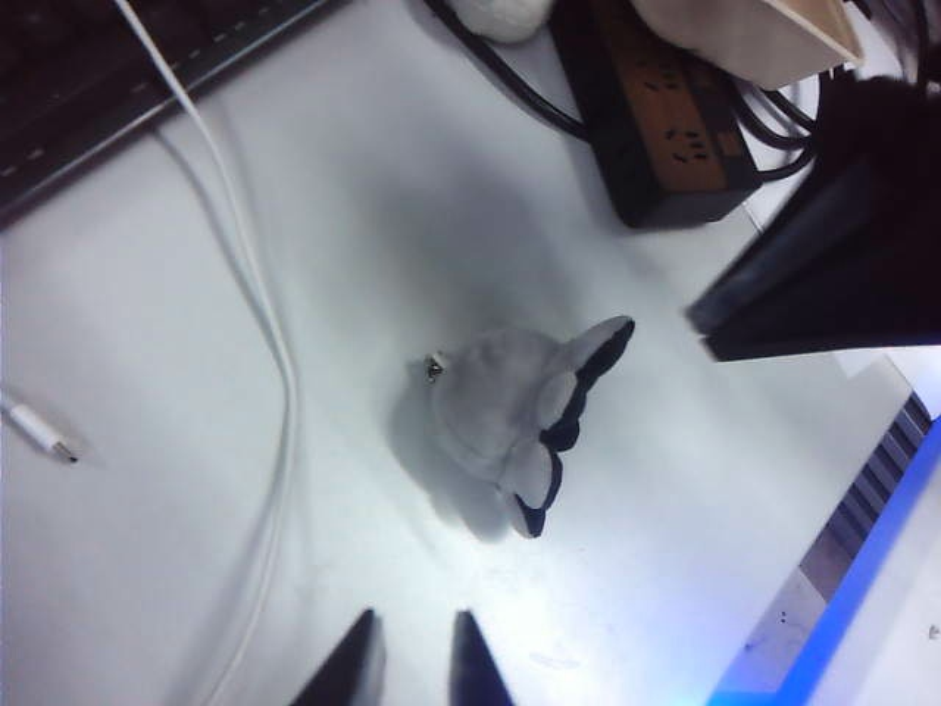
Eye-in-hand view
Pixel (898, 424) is 0mm above the tabletop.
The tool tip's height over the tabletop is 165mm.
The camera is 263mm above the tabletop.
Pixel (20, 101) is 35mm above the tabletop.
